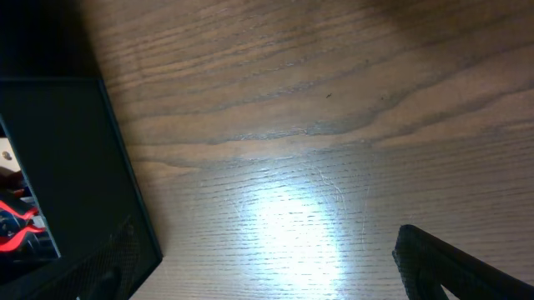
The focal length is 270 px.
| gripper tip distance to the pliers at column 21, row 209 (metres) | 0.27 |
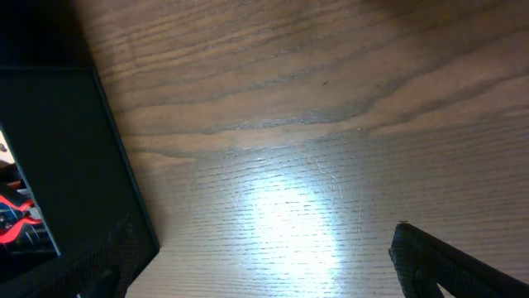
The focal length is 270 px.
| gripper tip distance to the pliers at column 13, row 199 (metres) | 0.27 |
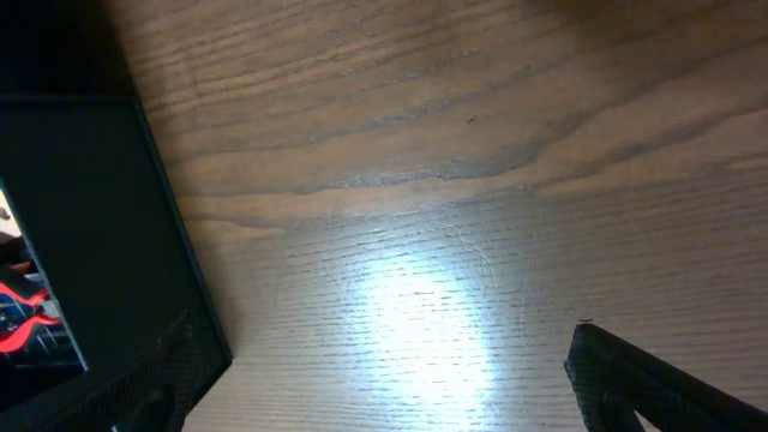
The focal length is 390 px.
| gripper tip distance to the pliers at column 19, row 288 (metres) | 0.27 |
